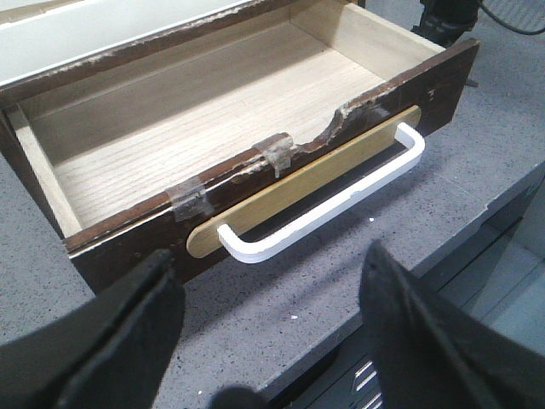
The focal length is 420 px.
Input: Given point <450, 164> and point <358, 132>, return the one farther from the camera.
Output: It would be point <450, 164>.
Input: the camera and point <408, 131> more than 400 mm apart? Yes or no?
Output: No.
Input: So how far away from us is point <274, 352> in this picture?
Output: Its depth is about 350 mm.
Input: How far is point <11, 35> from where the picture was taken?
Output: About 258 mm.
Input: Distance from point <408, 131> to point <358, 132>?
Output: I'd say 43 mm.
